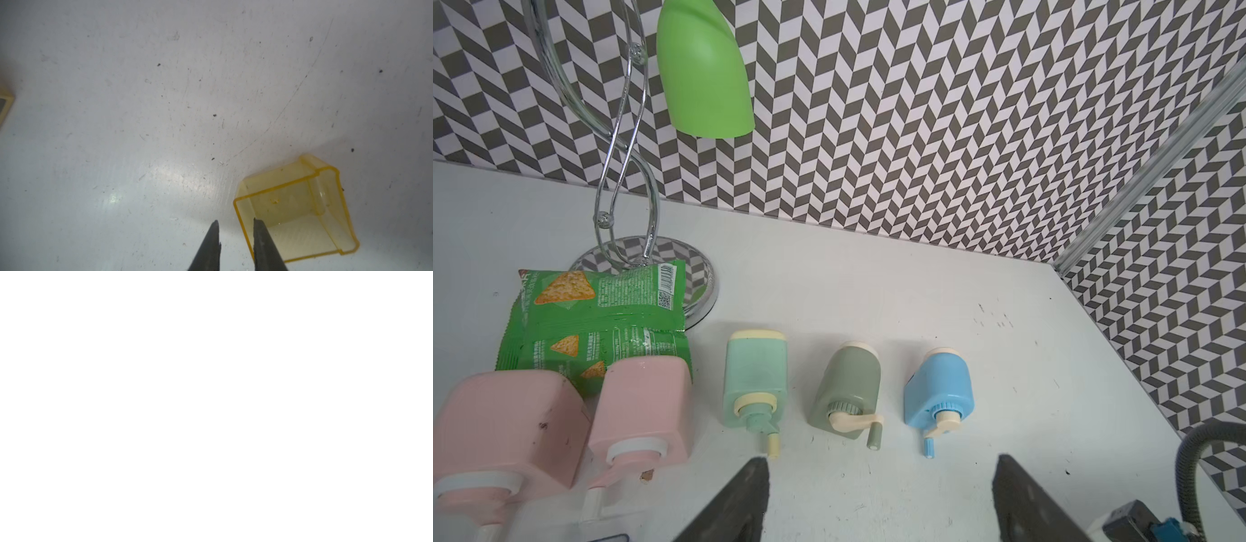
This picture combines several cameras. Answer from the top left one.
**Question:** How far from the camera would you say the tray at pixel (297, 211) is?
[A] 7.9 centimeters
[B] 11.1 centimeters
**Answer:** B

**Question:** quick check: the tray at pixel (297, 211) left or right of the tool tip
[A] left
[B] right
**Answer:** B

